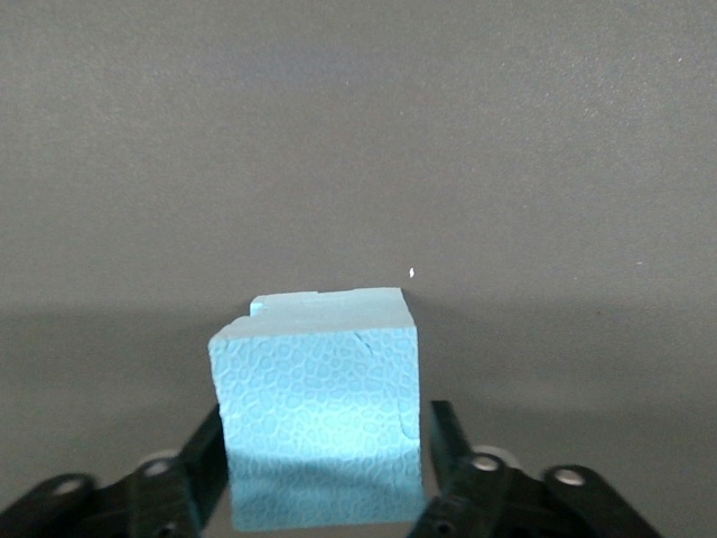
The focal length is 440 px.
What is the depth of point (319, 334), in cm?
12.5
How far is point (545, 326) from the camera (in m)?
0.18
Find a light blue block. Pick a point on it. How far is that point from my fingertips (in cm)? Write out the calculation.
Where the fingertips would meet: at (334, 438), depth ≈ 16.4 cm
Light blue block: at (315, 372), depth ≈ 12.7 cm
Forward = object depth − fingertip depth = 12.7 − 16.4 = -3.7 cm
Right of the fingertips ≈ -0.3 cm
Down from the fingertips ≈ -3.3 cm
Straight-line distance = √(forward² + right² + down²) = √((-3.7)² + (-0.3)² + (-3.3)²) = 5.0 cm
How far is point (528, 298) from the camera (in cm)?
18.1
